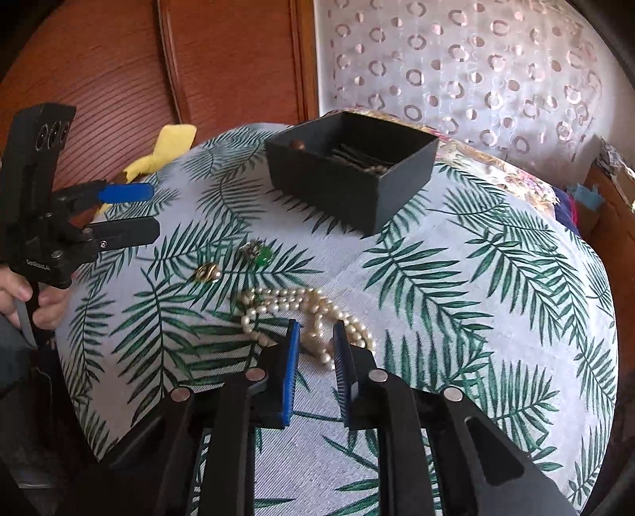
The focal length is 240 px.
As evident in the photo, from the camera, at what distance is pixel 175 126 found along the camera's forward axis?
1.598ft

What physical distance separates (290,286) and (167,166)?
34.3 centimetres

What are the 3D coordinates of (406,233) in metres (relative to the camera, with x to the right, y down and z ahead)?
(0.075, -0.029, 0.194)

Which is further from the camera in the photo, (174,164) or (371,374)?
(174,164)

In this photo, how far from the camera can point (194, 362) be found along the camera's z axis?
134 millimetres

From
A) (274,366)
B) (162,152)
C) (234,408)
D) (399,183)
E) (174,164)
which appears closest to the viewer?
(234,408)

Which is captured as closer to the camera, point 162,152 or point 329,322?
point 329,322

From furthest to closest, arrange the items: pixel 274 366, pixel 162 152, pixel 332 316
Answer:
pixel 162 152 → pixel 332 316 → pixel 274 366

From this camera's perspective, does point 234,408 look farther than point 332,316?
No

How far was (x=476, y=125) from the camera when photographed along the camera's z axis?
1334mm

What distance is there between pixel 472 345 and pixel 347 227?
13.5cm

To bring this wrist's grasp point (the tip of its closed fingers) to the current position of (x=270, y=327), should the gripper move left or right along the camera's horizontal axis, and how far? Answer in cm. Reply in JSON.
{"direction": "left", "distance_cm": 3.0}

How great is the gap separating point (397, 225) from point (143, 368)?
9.06 inches

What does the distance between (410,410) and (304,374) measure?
0.260 ft

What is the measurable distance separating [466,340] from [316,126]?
0.252 meters

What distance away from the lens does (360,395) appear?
0.073 metres

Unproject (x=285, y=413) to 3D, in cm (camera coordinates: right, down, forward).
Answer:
(-0.9, 4.5, 6.5)

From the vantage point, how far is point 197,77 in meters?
0.629

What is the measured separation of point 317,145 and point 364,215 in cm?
12.8

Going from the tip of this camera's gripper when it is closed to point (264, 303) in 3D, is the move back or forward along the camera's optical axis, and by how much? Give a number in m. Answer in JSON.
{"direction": "forward", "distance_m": 0.029}

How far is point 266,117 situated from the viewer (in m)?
1.029

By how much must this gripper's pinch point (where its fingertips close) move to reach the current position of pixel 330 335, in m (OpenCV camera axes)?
(0.007, 0.003, 0.011)

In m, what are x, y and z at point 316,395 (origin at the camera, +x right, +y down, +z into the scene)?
(0.000, 0.069, 0.120)

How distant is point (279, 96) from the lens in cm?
101.1

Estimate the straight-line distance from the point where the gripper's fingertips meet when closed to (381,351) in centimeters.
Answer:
3.9

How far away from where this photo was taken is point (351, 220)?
197 millimetres

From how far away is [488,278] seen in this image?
0.520ft
